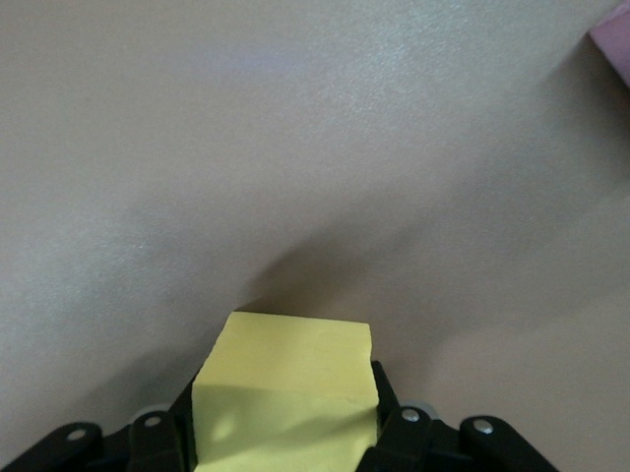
If I drew a straight line from the point at (289, 240) to the yellow block seen at (285, 392), how long would it be? -> 69 millimetres
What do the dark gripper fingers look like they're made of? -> They look like black plastic with metal screws.
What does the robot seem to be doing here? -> Gripping a yellow block.
how far away is the point at (118, 203) from the camera in this shot -> 165 millimetres
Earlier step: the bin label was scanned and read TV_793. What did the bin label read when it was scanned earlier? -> The bin label read TV_793.
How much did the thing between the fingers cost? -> Can't tell from the photo.
Give the depth of the point at (2, 242) relative to the camera. -> 169 millimetres
Find out if the yellow block seen at (285, 392) is farther than 48 millimetres from the camera -> Yes
